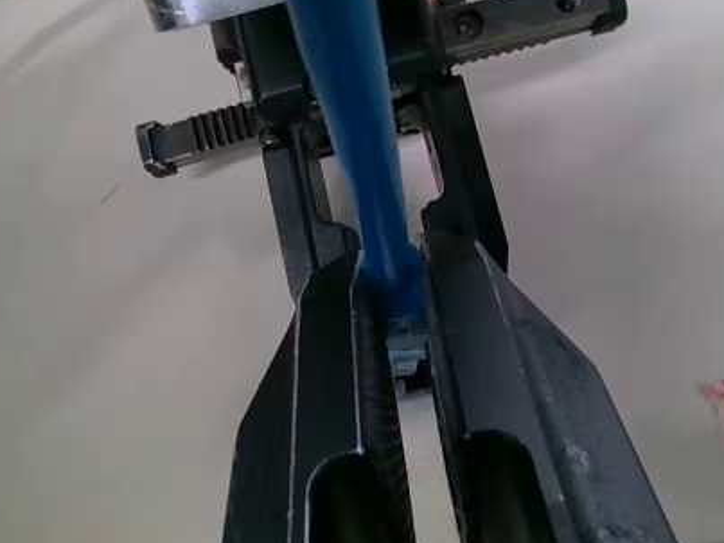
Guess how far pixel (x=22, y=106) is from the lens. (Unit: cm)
22.9 centimetres

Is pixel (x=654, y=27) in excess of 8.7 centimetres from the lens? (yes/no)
Yes

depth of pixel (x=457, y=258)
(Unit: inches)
3.4 inches

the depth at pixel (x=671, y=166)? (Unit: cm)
18.4 centimetres

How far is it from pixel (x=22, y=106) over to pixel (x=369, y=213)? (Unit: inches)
7.8 inches

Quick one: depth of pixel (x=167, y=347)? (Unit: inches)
7.5 inches

